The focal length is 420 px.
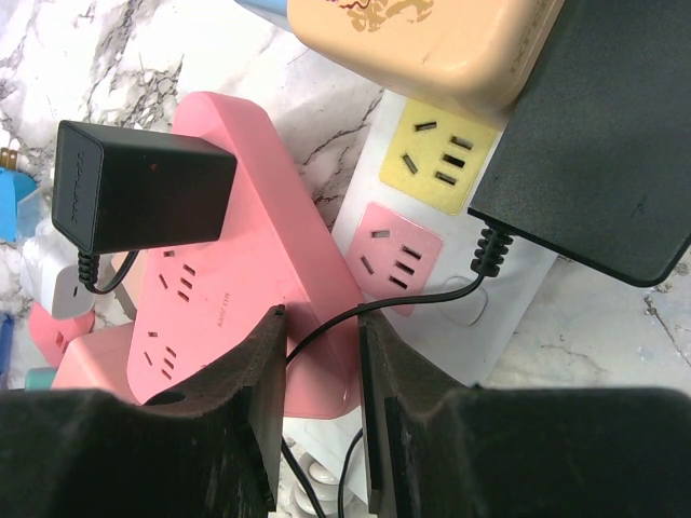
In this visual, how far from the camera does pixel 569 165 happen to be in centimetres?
8.9

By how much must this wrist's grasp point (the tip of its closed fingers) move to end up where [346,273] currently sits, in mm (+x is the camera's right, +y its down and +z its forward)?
(5, -15, 11)

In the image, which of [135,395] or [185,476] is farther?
[135,395]

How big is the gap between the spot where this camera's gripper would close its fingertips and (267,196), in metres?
0.049

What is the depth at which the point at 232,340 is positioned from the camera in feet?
0.540

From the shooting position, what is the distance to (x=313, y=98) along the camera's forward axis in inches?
7.67

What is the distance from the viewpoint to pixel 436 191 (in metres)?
0.144

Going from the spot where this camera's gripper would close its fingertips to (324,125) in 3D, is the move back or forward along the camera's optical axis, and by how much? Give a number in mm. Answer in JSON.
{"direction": "forward", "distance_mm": 45}

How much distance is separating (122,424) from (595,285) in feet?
0.517

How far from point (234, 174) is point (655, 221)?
4.97 inches

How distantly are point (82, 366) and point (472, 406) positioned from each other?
0.810 feet

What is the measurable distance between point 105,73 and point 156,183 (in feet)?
0.613

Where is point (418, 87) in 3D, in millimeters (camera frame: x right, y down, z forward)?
(16, -39, 94)

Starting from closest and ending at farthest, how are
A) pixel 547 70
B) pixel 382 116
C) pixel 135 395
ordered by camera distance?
pixel 547 70
pixel 382 116
pixel 135 395

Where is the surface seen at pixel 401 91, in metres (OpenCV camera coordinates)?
(0.015, -0.051, 0.125)

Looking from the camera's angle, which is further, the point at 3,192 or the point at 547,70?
the point at 3,192

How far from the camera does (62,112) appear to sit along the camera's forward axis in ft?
0.956

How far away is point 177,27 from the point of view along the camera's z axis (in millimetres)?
228

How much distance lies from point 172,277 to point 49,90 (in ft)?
0.720

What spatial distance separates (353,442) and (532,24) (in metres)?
0.162

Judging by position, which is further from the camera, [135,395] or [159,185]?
[135,395]

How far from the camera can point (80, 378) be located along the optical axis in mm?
225

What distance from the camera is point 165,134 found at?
0.469 ft

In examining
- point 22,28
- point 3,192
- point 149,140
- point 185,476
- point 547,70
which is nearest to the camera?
point 185,476

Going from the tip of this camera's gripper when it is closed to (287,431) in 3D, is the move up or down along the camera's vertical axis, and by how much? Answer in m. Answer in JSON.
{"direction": "down", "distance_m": 0.061}

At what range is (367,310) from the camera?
13.9 centimetres

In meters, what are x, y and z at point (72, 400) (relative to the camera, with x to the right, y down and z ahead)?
(-0.024, 0.012, 0.036)
